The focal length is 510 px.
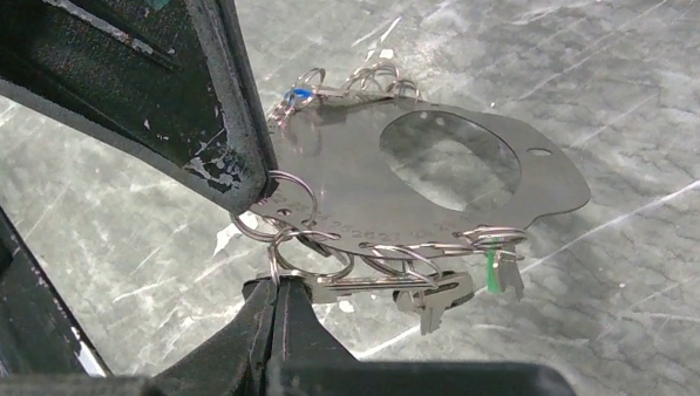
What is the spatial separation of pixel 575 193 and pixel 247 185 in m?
0.171

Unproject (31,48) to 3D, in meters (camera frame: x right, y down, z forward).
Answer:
(-0.072, -0.034, 0.110)

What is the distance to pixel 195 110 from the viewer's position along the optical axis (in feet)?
0.377

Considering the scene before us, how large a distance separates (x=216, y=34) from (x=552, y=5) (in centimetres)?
21.5

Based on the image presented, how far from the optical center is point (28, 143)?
1.268 feet

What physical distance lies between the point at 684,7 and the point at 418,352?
198mm

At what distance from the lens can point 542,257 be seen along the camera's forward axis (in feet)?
0.777

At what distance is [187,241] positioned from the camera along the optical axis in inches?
12.10

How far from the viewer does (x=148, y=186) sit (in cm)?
33.0

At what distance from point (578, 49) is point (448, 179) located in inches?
3.40

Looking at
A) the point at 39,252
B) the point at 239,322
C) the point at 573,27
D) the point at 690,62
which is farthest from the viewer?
the point at 39,252

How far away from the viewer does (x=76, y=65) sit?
11.1 centimetres

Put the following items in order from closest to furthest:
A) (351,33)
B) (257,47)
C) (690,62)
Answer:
(690,62) → (351,33) → (257,47)

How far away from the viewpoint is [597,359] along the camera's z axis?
21.8 centimetres

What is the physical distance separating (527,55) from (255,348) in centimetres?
22.8

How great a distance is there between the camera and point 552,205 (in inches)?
9.39

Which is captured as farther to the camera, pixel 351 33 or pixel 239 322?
pixel 351 33

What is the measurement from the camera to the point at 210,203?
0.309 metres

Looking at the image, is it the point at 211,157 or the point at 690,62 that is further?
the point at 690,62

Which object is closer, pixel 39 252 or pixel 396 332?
pixel 396 332

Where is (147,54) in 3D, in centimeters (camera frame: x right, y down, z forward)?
(-4.5, -3.1, 11.0)

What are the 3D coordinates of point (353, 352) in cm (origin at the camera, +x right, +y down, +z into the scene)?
(0.1, 7.8, 25.3)

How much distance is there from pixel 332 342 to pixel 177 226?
0.797 ft
